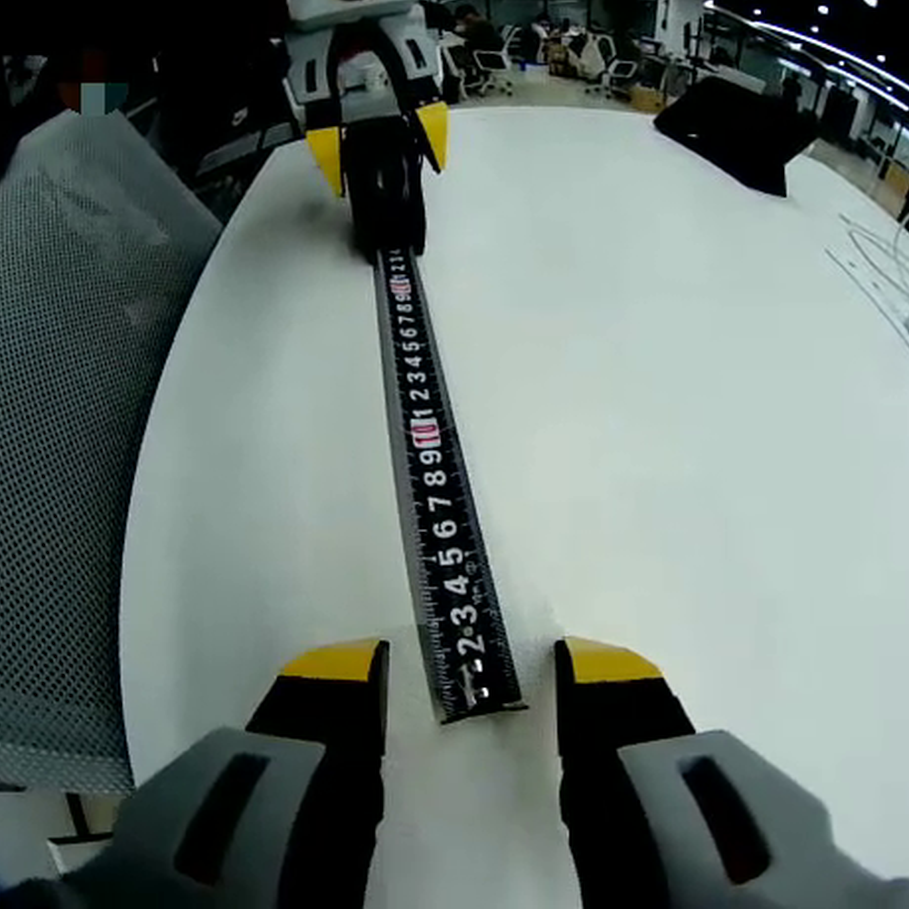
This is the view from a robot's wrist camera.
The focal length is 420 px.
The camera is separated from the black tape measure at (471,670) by 4.4 inches.
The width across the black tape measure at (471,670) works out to 1.0 inches.
